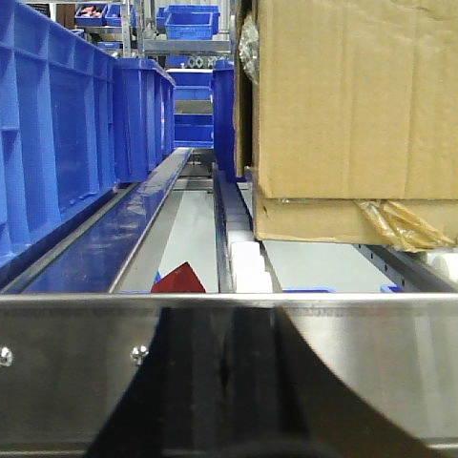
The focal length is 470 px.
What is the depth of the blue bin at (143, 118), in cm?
64.1
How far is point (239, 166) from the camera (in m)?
0.411
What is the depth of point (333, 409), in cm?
7.1
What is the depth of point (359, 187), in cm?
32.7
